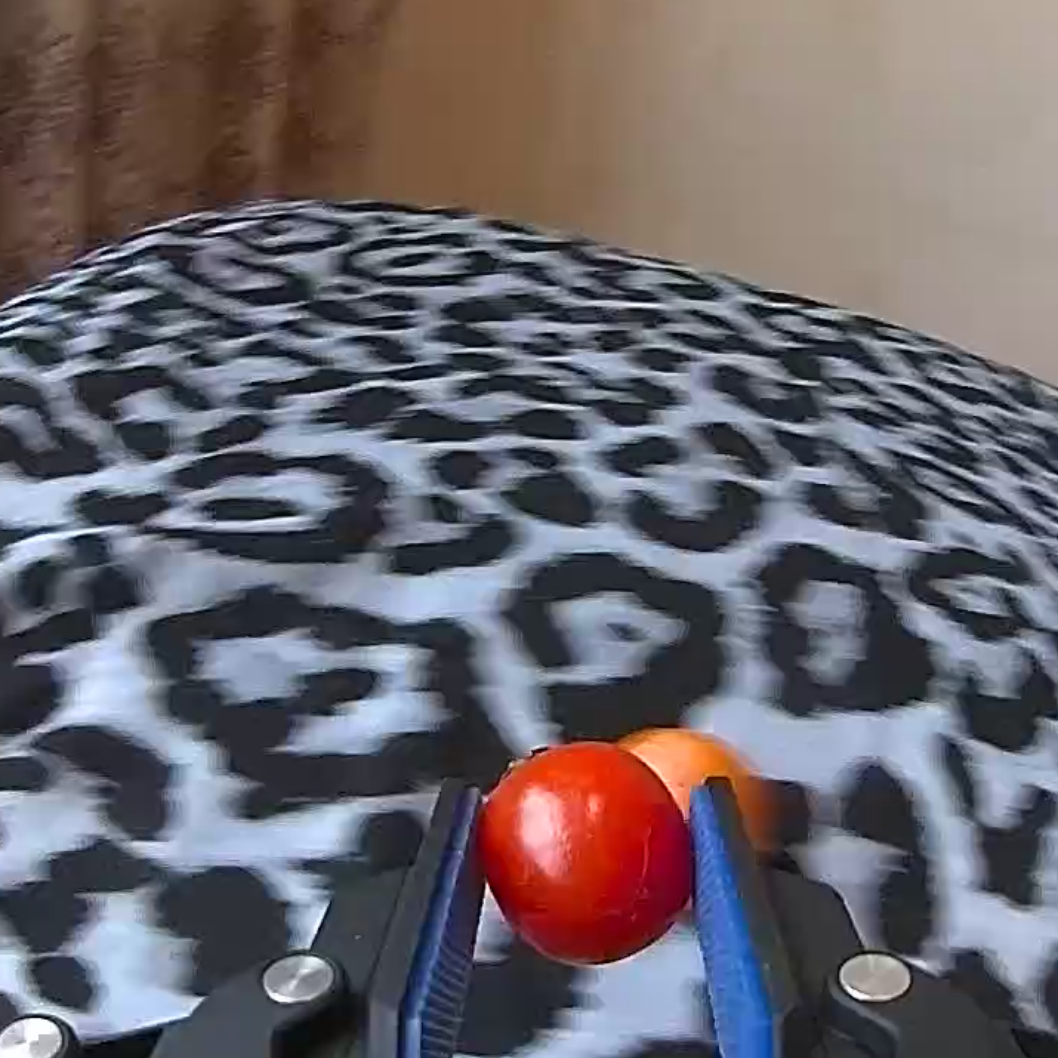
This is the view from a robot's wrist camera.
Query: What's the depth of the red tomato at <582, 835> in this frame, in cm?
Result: 11.1 centimeters.
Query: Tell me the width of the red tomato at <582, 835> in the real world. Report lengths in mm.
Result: 26 millimeters.
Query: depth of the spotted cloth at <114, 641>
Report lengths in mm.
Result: 214 millimeters.
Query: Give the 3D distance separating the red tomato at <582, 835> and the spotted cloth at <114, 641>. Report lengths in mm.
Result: 160 millimeters.
